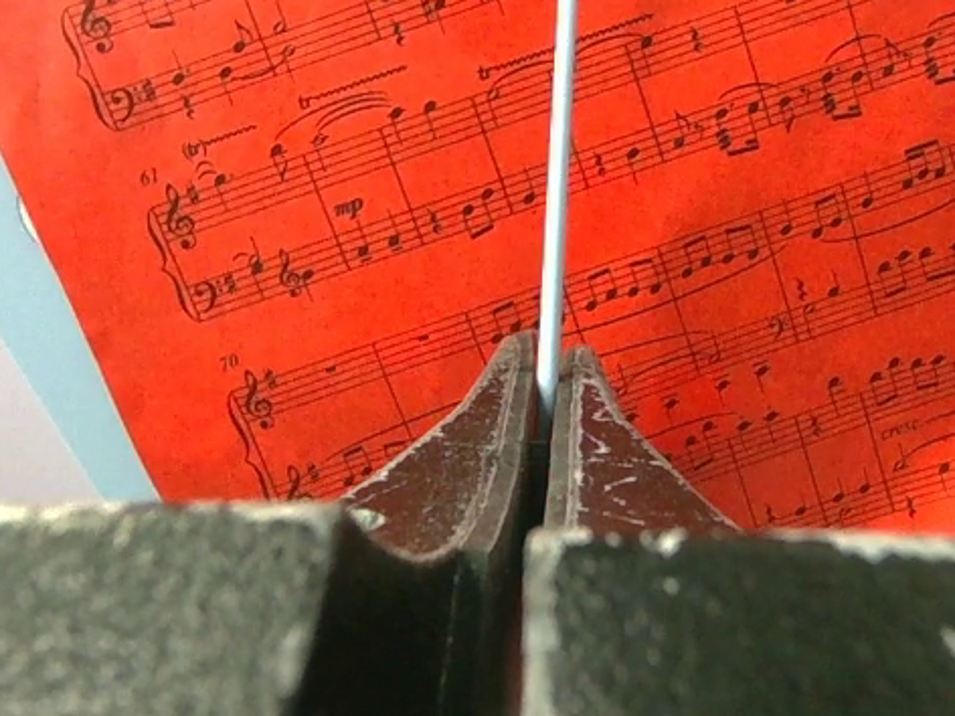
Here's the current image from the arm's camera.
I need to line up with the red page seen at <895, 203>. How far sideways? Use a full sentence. The TCP must translate sideways to align with the red page seen at <895, 203>, by 0.065 metres to the right.
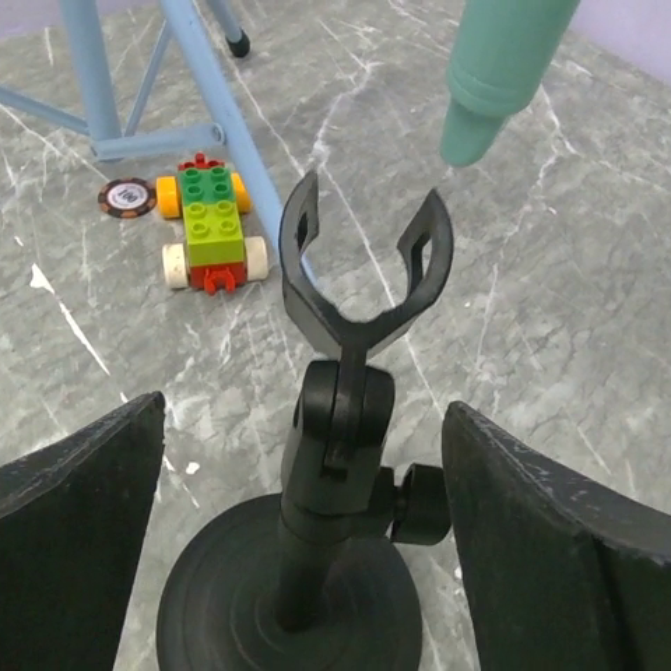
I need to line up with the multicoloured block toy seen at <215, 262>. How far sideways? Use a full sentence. The TCP must translate sideways to align with the multicoloured block toy seen at <215, 262>, by 0.061 metres to the left.
